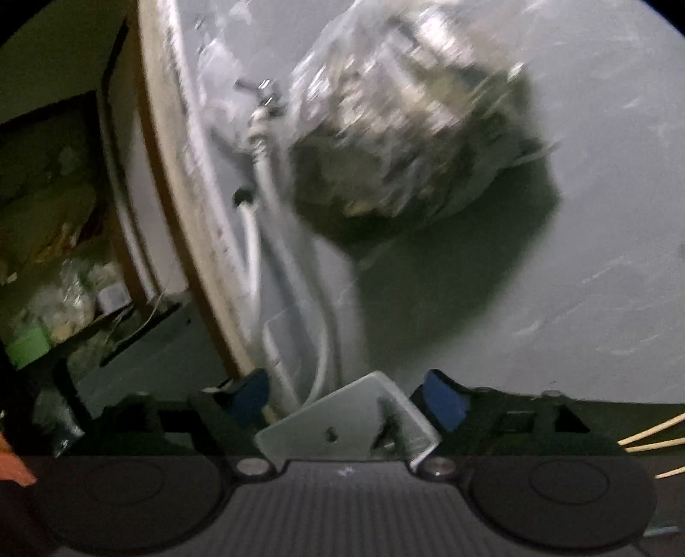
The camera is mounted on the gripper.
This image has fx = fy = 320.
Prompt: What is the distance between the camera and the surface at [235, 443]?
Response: 6.4 cm.

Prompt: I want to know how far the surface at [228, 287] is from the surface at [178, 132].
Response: 29.9 cm.

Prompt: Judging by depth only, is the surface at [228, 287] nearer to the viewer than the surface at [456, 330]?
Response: No.

